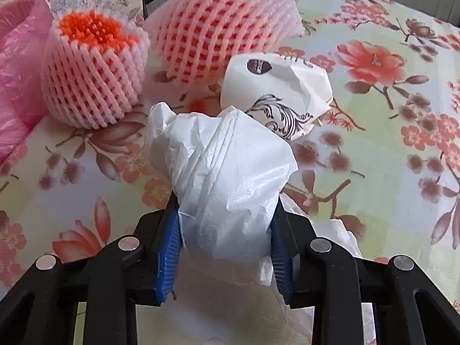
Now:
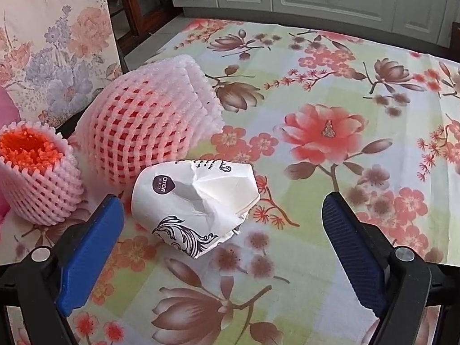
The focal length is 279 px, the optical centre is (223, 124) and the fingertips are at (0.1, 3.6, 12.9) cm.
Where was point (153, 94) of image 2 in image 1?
out of view
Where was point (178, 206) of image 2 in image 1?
[275, 86]
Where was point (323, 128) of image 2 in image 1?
[371, 59]
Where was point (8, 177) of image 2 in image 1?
[66, 63]
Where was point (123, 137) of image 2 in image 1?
[214, 24]
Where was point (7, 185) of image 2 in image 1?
[57, 78]
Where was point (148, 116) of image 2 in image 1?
[243, 6]
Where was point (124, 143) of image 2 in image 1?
[213, 30]
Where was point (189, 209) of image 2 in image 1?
[286, 89]
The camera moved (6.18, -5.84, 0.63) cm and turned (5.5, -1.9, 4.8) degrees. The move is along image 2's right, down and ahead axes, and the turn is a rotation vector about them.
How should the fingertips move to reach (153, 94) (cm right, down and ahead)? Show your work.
Same point in image 1: out of view, so can't triangulate
Depth by eye ~ 17.0 cm
Right of the camera ~ -4.4 cm
Down from the camera ~ -1.9 cm
From the fingertips = (right, down, depth) - fingertips = (-4.4, -1.9, 17.0) - (0.1, 3.6, 12.9) = (-4.5, -5.5, 4.1) cm
If I closed now, would that point be between the fingertips? no
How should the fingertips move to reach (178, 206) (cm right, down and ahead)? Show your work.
Same point in image 1: (275, 86)
Lens distortion: small
With the camera's turn undone = (275, 86) rotated by (-5.5, 1.9, -4.8) degrees = (282, 108)
Disparity in x = 282 - 178 = 104 px
Pixels from centre = 282 - 223 = 59 px
Depth = (focal length * move right - pixels from centre * move ahead) / disparity = (279 * 6.18 - 59 * 0.63) / 104 = (1724.22 - 37.17) / 104 = 1687.05 / 104 = 16.2 cm
Right of the camera ~ -2.7 cm
Down from the camera ~ 5.0 cm
From the fingertips = (right, down, depth) - fingertips = (-2.7, 5.0, 16.2) - (0.1, 3.6, 12.9) = (-2.8, 1.4, 3.3) cm
If I closed now, would that point be between the fingertips? no
